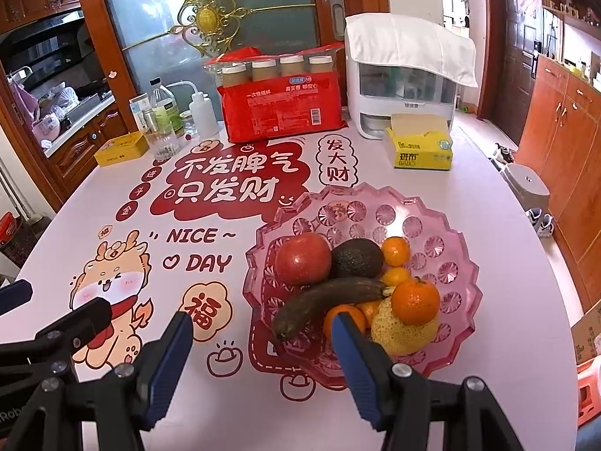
I'm trying to figure out if the red cup pack seen at column 283, row 109 or the cloth seen at column 402, row 42 is closer to the camera. Which?
The cloth, I think.
How wide is the red apple seen at column 303, row 258 from the gripper's point of view in mm?
The red apple seen at column 303, row 258: about 63 mm.
What's the depth to the dark avocado seen at column 357, row 257 in mm?
Estimated at 305 mm.
The pink plastic fruit plate seen at column 429, row 215 or the yellow tissue box seen at column 421, row 147: which one is nearer the camera?
It's the pink plastic fruit plate.
Check which of the printed tablecloth seen at column 217, row 406 and the yellow pear seen at column 398, row 333 is farther from the camera.
Probably the printed tablecloth.
